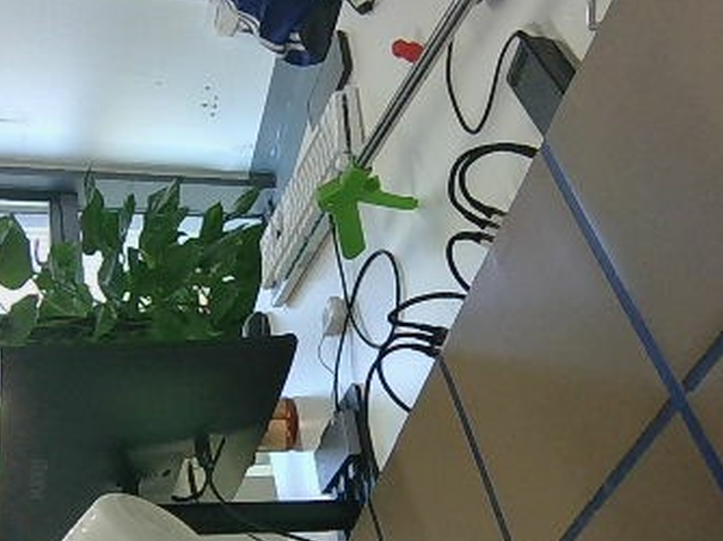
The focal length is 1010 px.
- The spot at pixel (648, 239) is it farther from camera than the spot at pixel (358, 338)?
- nope
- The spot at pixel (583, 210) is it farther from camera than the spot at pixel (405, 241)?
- nope
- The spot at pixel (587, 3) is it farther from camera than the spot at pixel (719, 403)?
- yep
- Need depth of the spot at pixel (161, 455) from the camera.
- ~1199 mm
